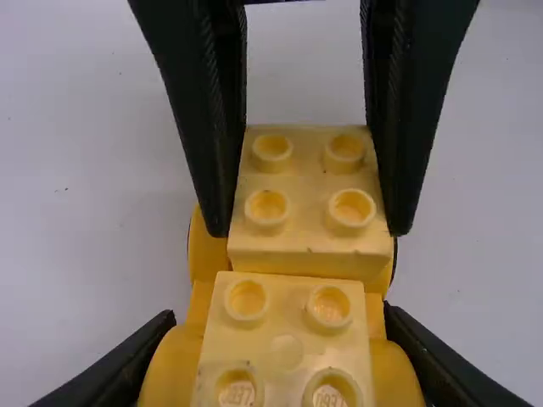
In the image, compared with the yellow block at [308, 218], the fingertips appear lower.
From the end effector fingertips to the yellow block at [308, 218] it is 4 centimetres.
